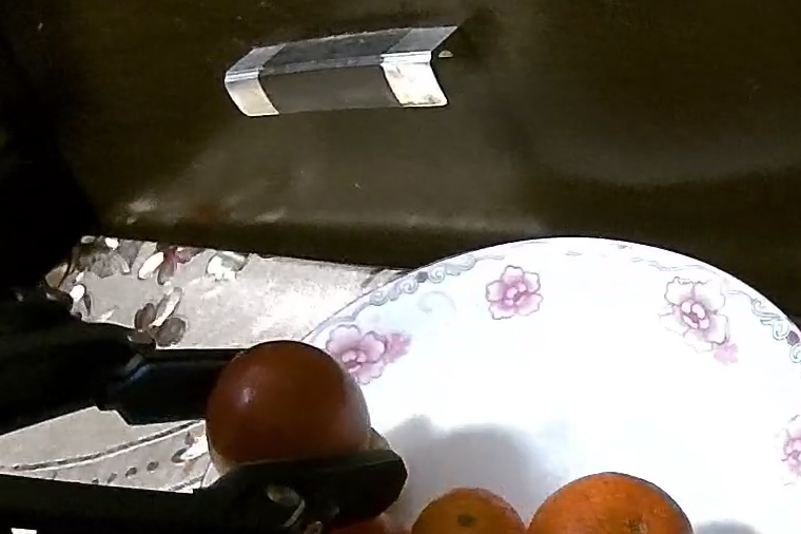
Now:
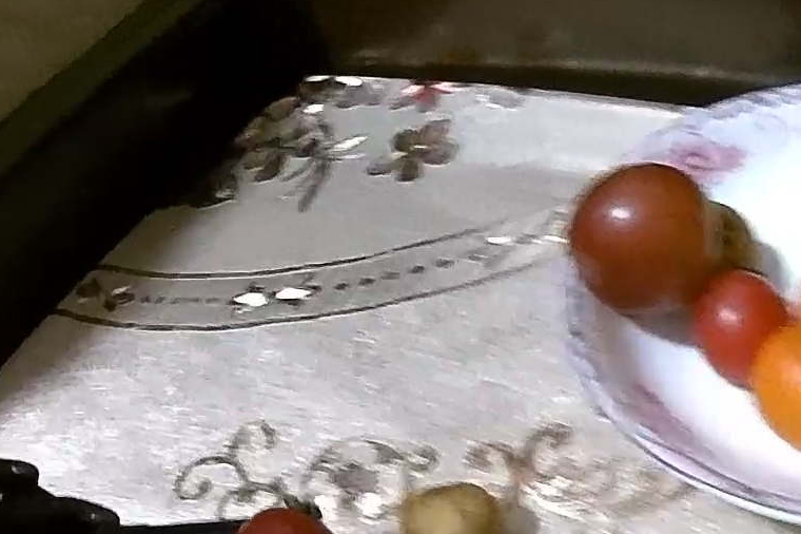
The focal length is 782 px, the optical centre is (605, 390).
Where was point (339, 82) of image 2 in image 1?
[105, 245]
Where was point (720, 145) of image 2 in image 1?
[380, 334]
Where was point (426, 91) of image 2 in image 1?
[167, 258]
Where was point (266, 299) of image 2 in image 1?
hidden
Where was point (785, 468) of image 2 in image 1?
out of view
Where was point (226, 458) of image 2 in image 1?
out of view
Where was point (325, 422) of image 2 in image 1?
out of view
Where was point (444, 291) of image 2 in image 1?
hidden
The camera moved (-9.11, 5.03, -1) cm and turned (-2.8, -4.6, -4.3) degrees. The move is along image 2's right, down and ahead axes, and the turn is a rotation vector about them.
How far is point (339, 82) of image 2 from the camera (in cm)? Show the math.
Same point in image 1: (105, 245)
Lens distortion: too large to triangulate
Depth by eye ≈ 38.4 cm
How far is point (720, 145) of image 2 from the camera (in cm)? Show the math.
Same point in image 1: (380, 334)
Lens distortion: too large to triangulate
Depth by eye ≈ 26.2 cm
